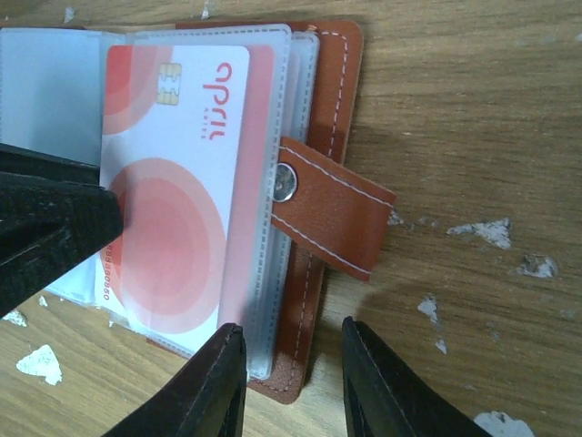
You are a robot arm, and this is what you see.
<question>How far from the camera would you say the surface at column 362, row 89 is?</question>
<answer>3.6in</answer>
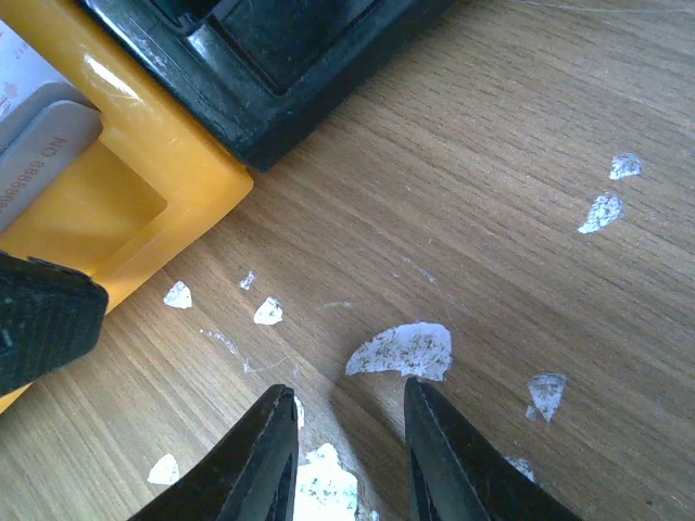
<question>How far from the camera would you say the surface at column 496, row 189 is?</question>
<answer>3.8in</answer>
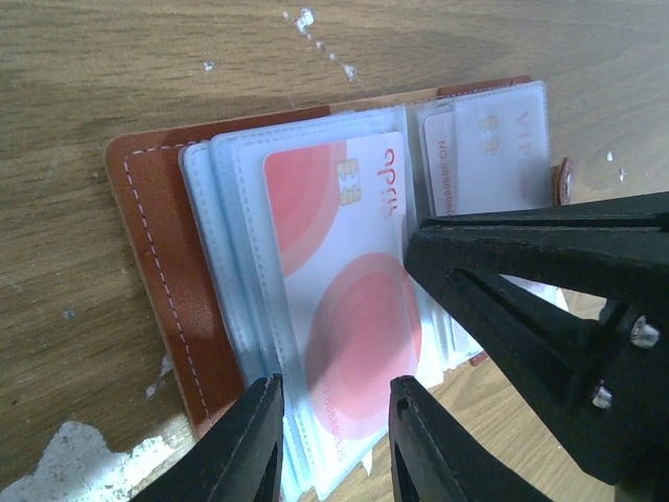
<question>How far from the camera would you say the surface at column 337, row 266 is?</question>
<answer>4.2in</answer>
